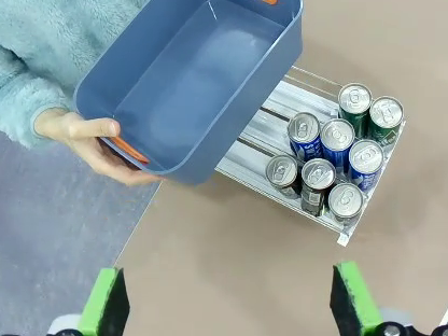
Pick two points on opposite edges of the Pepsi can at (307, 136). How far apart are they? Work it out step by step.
Real size ~ 4.4 cm
Endpoints: (290, 138), (319, 135)
Apparent size = sqrt((319 - 290)**2 + (138 - 135)**2) = 29 px
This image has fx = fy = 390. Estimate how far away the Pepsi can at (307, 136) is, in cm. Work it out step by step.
Depth = focal length * real size / apparent size = 390 * 4.4 / 29 = 59.2 cm
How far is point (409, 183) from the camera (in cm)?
64.1
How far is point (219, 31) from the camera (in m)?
0.610
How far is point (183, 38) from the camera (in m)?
0.623
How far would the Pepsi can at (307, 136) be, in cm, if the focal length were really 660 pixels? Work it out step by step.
Depth = focal length * real size / apparent size = 660 * 4.4 / 29 = 100.1 cm
